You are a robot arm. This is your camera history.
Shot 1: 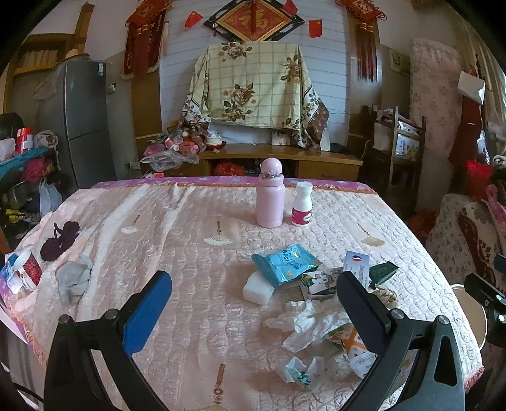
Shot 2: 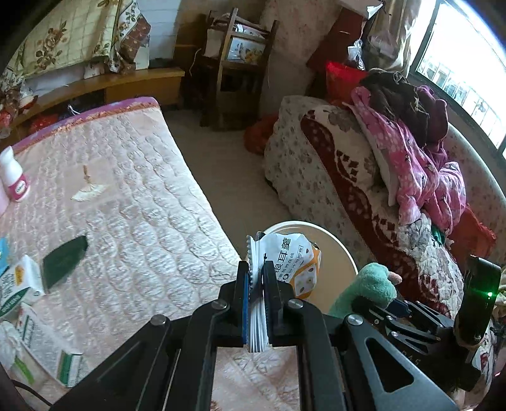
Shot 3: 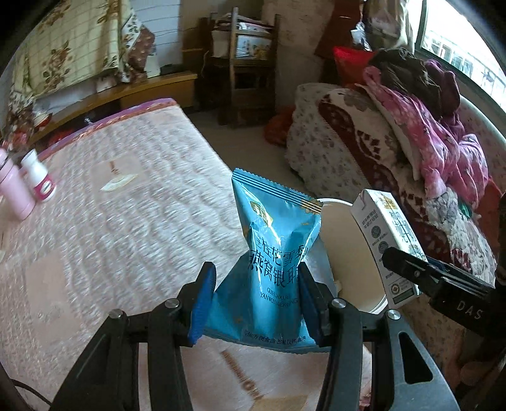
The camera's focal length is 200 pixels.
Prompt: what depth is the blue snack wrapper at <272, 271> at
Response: About 10.4 centimeters.

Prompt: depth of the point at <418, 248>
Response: About 12.8 centimeters.

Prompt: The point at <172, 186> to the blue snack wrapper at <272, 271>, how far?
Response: About 22.0 centimeters.

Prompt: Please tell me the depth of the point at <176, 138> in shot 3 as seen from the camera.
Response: About 35.6 centimeters.

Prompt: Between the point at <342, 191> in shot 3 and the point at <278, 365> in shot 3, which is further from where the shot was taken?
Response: The point at <342, 191> in shot 3.

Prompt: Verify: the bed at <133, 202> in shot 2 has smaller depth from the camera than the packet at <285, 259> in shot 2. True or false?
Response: False.

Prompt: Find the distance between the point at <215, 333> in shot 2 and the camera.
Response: About 6.4 centimeters.

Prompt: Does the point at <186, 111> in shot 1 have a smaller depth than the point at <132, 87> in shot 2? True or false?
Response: False.

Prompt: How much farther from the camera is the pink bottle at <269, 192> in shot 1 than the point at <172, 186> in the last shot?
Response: 16.3 centimeters.

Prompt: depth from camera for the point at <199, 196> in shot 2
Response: About 28.8 centimeters.

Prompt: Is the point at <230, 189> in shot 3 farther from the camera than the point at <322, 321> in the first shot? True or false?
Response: True.

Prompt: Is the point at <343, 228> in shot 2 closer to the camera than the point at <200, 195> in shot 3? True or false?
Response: False.

